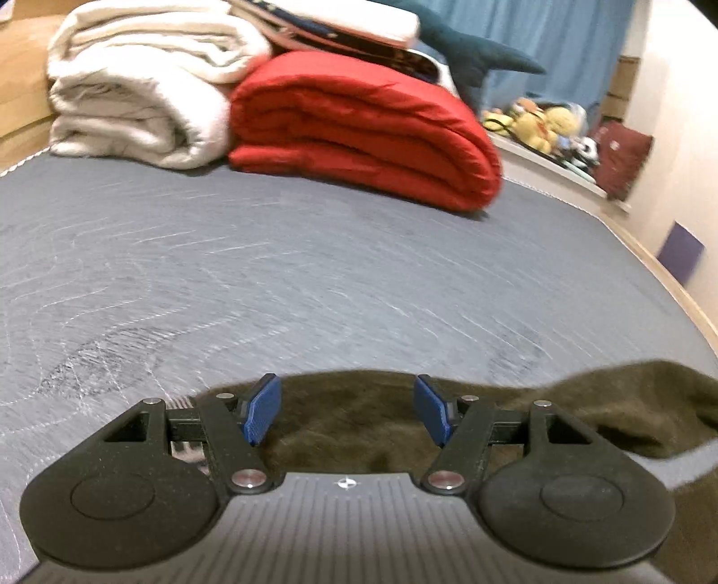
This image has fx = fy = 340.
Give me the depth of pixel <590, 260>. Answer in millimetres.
In camera coordinates, pixel <590, 260> has a depth of 720 millimeters.
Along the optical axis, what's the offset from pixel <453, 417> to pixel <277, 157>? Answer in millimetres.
The distance from the camera to pixel <277, 157> exceeds that to pixel <453, 417> by 520 millimeters.
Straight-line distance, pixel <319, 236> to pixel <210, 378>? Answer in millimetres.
From pixel <319, 236> to pixel <210, 378> it is 279 millimeters.
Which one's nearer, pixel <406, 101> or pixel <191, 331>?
In the depth comparison of pixel <406, 101> and pixel <191, 331>, the closer one is pixel <191, 331>.
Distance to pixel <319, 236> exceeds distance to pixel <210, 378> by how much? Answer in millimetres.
Subtracting the depth of pixel <210, 378> from that of pixel <319, 236> gives 219 millimeters.
